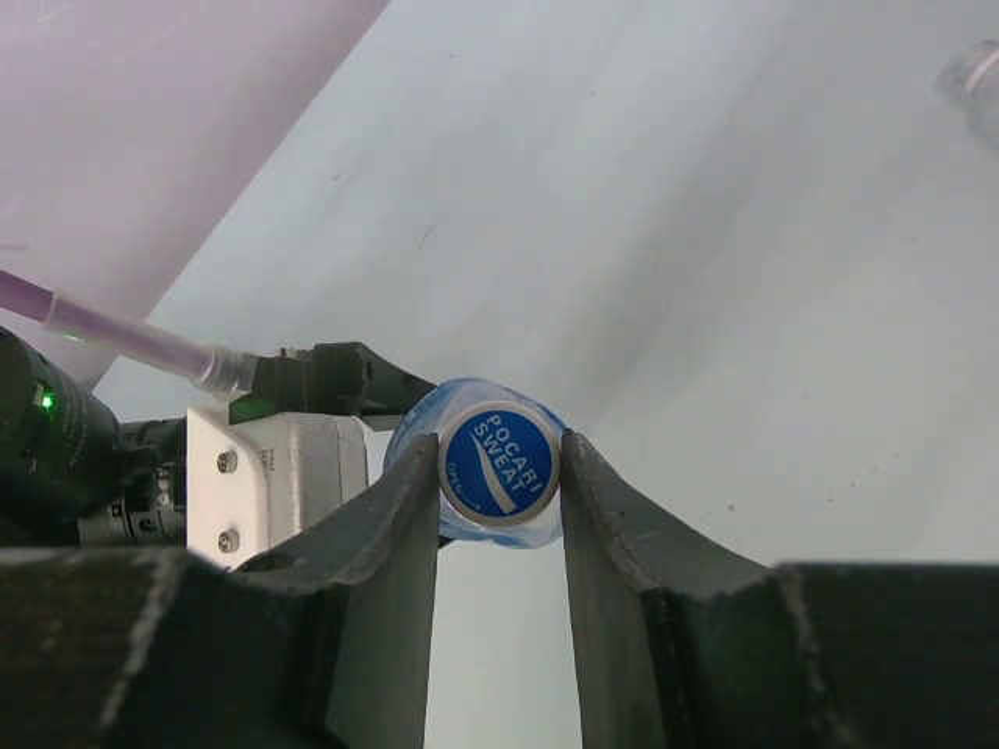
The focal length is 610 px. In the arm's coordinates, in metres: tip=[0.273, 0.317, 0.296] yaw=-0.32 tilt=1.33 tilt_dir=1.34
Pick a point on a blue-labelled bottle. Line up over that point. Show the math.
Blue-labelled bottle: at (501, 437)
Spot straight below the gripper: (501, 446)
Error right in the image ≈ 0.005 m
Error up in the image ≈ -0.003 m
Image right, in the arm's axes = (cos(yaw), sin(yaw)) = (cos(-0.32), sin(-0.32)) = (0.949, -0.315)
Image up, in the arm's axes = (-sin(yaw), cos(yaw)) = (0.315, 0.949)
Move = error right * image right + error up * image up = 0.005 * (0.949, -0.315) + (-0.003) * (0.315, 0.949) = (0.004, -0.004) m
New position = tip + move = (0.273, 0.317) + (0.004, -0.004) = (0.277, 0.313) m
Distance to move = sqrt(0.004^2 + (-0.004)^2) = 0.006 m
Lined up before moving (within 0.02 m)? 0.006 < 0.02, so yes
